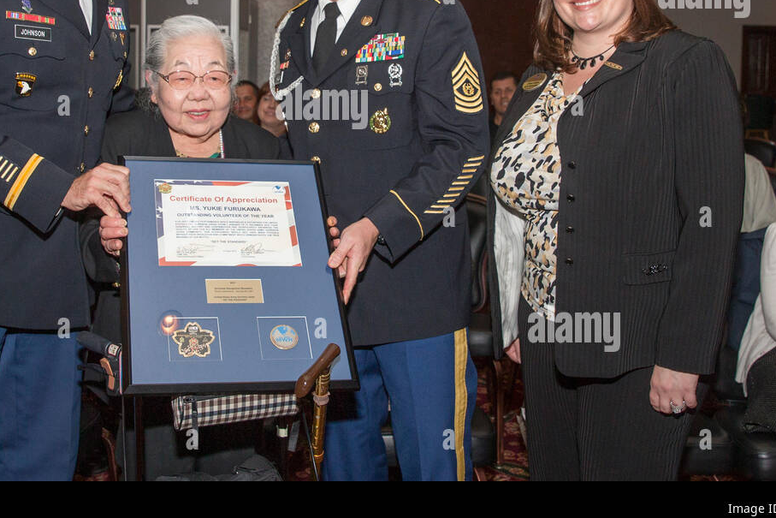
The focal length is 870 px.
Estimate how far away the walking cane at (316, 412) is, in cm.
148.3
